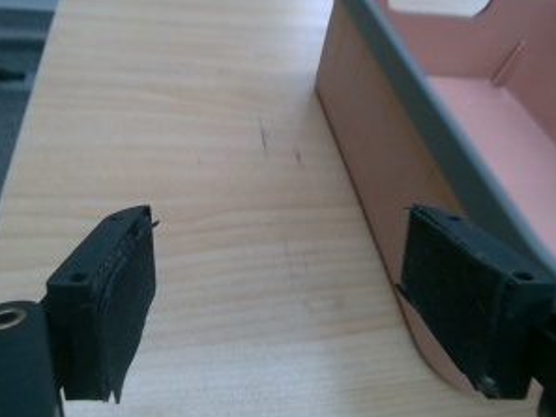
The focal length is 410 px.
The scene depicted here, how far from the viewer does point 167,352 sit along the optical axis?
165 millimetres

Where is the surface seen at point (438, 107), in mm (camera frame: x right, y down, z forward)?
(63, -40, 168)

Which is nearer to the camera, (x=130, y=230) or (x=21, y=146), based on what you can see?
(x=130, y=230)

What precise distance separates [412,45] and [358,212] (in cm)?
17.7

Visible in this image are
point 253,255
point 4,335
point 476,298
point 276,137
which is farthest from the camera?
point 276,137

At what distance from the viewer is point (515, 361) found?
0.07 metres

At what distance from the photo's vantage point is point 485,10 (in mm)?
323

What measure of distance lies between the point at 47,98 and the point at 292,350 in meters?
0.20

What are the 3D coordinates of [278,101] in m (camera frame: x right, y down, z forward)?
(-0.001, -0.072, 0.277)

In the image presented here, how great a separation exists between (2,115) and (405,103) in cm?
125.8

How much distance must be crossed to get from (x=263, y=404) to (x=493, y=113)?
0.28m

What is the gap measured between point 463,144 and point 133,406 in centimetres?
15.8

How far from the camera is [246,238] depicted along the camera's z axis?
0.21 m

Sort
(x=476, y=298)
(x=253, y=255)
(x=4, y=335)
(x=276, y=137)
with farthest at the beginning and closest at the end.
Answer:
(x=276, y=137)
(x=253, y=255)
(x=476, y=298)
(x=4, y=335)

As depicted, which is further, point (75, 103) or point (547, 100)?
point (547, 100)

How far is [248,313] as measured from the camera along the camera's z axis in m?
0.18

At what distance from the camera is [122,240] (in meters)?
0.08

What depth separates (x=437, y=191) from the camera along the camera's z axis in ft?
0.57

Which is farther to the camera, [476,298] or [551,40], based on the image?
[551,40]

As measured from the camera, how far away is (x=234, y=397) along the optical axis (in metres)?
0.16

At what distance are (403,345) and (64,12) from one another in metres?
0.32

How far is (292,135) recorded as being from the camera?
0.26 m

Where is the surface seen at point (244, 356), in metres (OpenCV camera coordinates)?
(-0.015, 0.063, 0.172)
